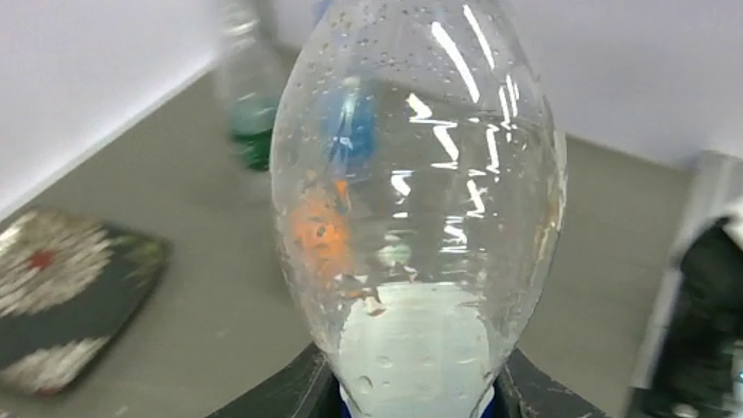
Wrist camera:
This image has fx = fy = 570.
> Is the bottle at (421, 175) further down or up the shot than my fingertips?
In the shot, the bottle at (421, 175) appears further up.
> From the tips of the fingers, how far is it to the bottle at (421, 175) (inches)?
Distance is 2.7 inches.
